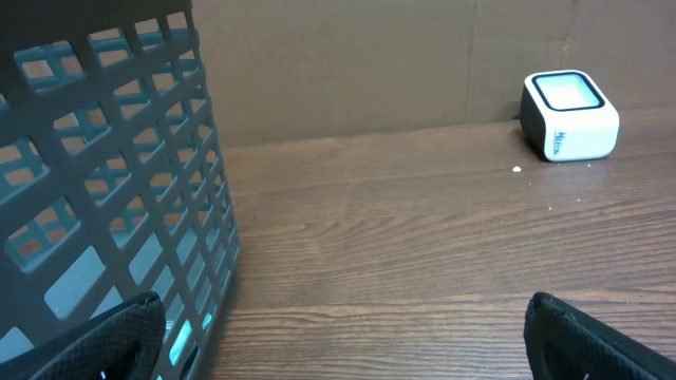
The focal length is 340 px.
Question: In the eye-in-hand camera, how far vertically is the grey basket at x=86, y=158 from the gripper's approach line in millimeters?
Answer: Around 27 mm up, I think.

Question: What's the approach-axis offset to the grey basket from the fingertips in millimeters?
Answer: 49 mm from the fingertips.

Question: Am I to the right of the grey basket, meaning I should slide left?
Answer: yes

